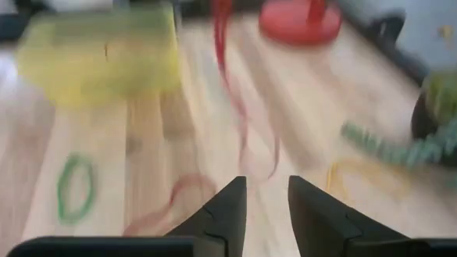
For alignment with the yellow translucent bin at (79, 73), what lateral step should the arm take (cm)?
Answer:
I'd say 20.6 centimetres to the left.
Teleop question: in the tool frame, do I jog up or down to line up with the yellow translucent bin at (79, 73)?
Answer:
In the gripper's own frame, the vertical direction toward the yellow translucent bin at (79, 73) is up.
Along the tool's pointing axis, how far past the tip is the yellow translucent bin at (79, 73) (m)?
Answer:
The yellow translucent bin at (79, 73) is 0.210 metres ahead.
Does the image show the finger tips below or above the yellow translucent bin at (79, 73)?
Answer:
In the image, the finger tips are below the yellow translucent bin at (79, 73).
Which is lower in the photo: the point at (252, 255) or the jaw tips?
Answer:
In the photo, the point at (252, 255) appears lower than the jaw tips.
